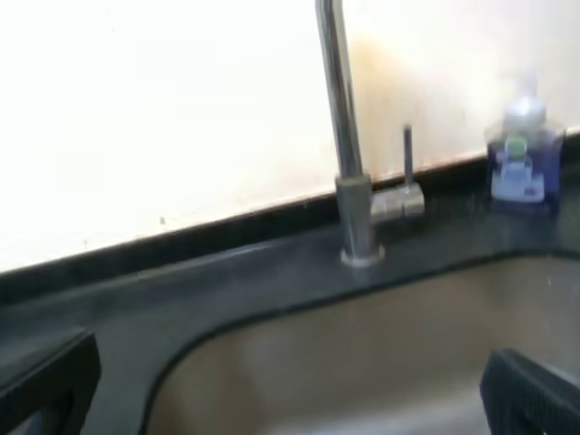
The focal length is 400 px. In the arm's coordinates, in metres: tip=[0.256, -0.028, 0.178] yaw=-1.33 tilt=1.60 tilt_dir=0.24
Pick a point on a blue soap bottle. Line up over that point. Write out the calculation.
Blue soap bottle: pixel (525, 152)
Spot straight below the gripper: below the picture
Offset right in the picture ≈ 0.220 m
Offset up in the picture ≈ 0.332 m
Picture right, in the arm's axes = (cos(yaw), sin(yaw)) = (cos(-1.33), sin(-1.33)) = (0.238, -0.971)
Picture up, in the arm's axes = (-sin(yaw), cos(yaw)) = (0.971, 0.238)
Move = offset right × picture right + offset up × picture up = 0.220 × (0.238, -0.971) + 0.332 × (0.971, 0.238) = (0.375, -0.135) m
Target = tip + move = (0.256, -0.028) + (0.375, -0.135) = (0.631, -0.163) m
Length of the move = √(0.375² + (-0.135)²) = 0.399 m
Lined up before the move (within 0.02 m)? 0.399 ≥ 0.02, so no
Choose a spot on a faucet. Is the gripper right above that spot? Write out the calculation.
Faucet: pixel (342, 144)
Spot straight below the gripper: below the picture
Offset right in the picture ≈ 0.035 m
Offset up in the picture ≈ 0.296 m
Picture right, in the arm's axes = (cos(yaw), sin(yaw)) = (cos(-1.33), sin(-1.33)) = (0.238, -0.971)
Picture up, in the arm's axes = (-sin(yaw), cos(yaw)) = (0.971, 0.238)
Move = offset right × picture right + offset up × picture up = 0.035 × (0.238, -0.971) + 0.296 × (0.971, 0.238) = (0.296, 0.036) m
Target = tip + move = (0.256, -0.028) + (0.296, 0.036) = (0.552, 0.008) m
Length of the move = √(0.296² + 0.036²) = 0.298 m
Lined up (within 0.02 m)? 0.298 ≥ 0.02, so no
